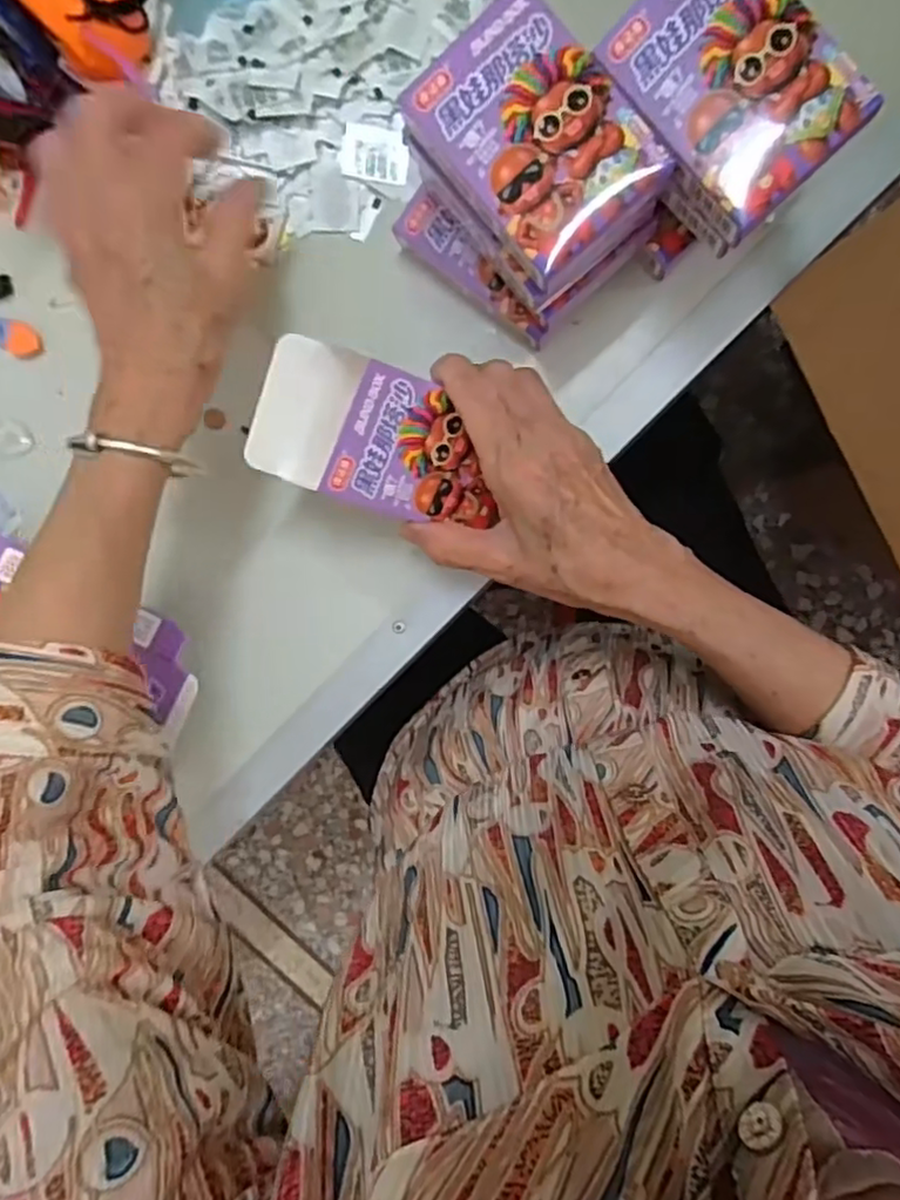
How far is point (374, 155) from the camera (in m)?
0.357
